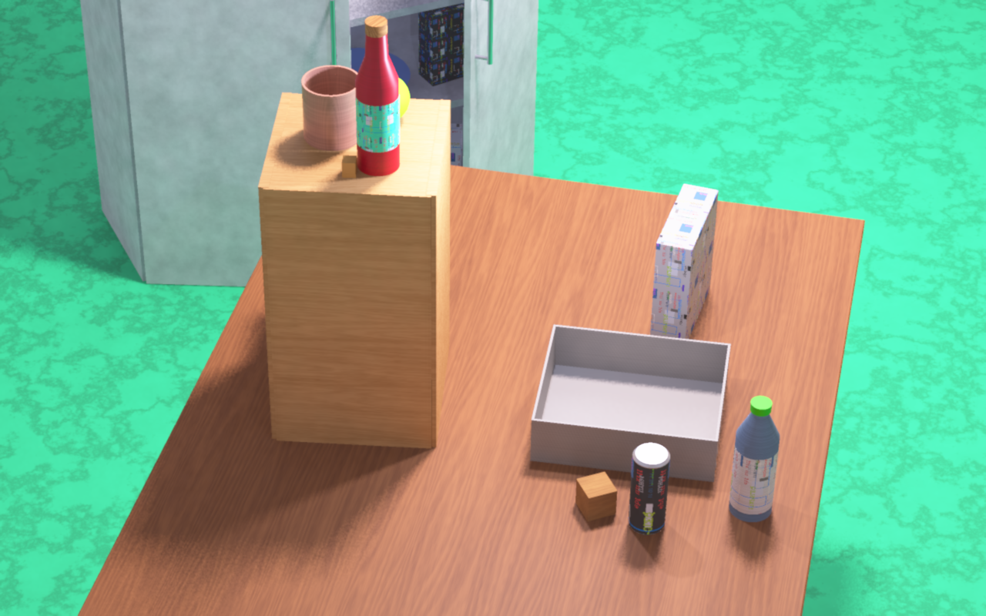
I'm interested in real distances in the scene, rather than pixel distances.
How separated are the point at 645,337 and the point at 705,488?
0.285 m

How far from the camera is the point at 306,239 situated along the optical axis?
10.818 ft

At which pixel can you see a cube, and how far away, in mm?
[596, 496], 3367 mm

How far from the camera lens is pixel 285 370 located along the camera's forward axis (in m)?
3.442

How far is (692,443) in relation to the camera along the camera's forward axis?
3.426 m

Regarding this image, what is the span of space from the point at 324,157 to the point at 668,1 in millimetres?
2815

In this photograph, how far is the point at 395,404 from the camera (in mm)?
3468

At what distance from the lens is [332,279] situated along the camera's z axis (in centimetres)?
333.7

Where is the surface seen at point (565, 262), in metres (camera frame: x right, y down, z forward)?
(0.119, -0.075, 3.897)

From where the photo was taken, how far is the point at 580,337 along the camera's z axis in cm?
363.5

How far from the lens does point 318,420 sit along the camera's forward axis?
349.6 centimetres

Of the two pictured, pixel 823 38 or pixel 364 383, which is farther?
pixel 823 38

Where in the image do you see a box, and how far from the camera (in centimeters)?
(684, 262), 361.6 centimeters

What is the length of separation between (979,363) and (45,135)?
86.18 inches

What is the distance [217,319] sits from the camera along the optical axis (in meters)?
4.899

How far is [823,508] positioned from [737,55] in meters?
1.664

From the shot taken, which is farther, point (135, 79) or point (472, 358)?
point (135, 79)

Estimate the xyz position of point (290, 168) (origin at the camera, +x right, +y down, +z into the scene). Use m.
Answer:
(-0.283, -0.196, 3.293)

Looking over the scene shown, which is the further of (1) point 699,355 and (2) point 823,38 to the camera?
(2) point 823,38
